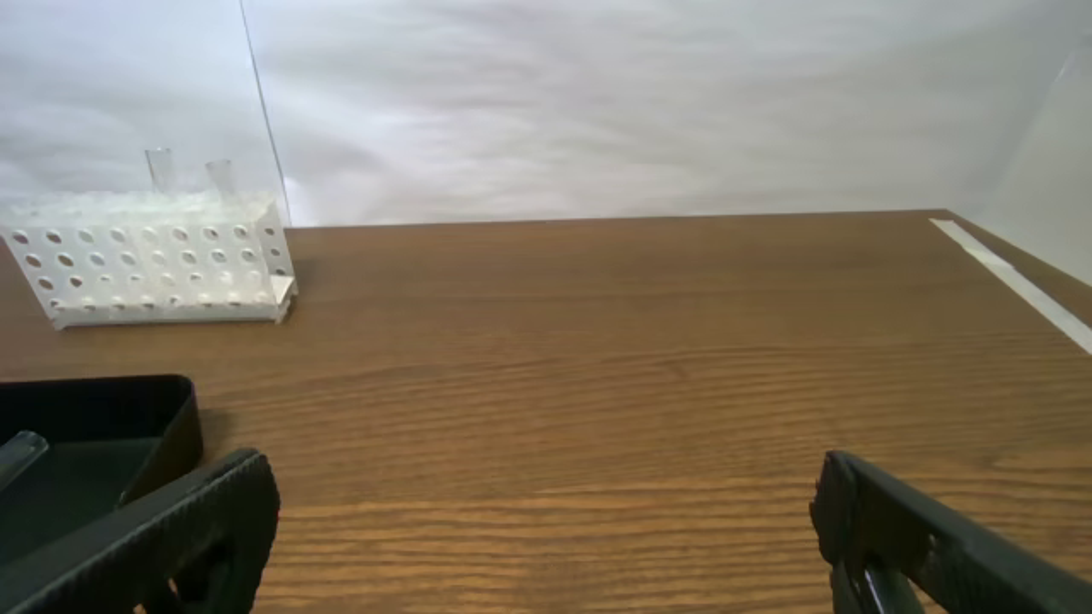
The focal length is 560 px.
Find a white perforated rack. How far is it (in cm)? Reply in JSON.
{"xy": [133, 256], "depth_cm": 41.7}
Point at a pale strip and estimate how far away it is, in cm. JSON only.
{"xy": [1033, 295], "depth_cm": 50.7}
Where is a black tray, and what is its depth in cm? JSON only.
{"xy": [120, 427], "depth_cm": 33.0}
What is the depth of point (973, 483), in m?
0.321
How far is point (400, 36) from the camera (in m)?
0.523
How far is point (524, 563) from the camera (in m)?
0.273
